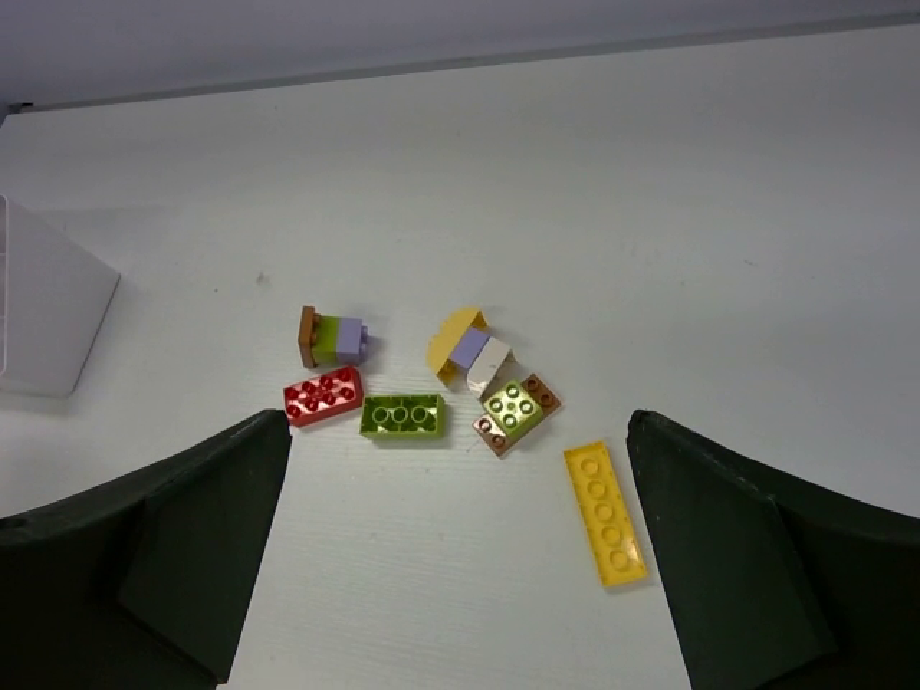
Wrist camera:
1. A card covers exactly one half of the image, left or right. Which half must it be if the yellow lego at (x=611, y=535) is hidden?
Right.
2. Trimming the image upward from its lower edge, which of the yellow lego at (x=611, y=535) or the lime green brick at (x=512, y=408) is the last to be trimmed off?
The lime green brick.
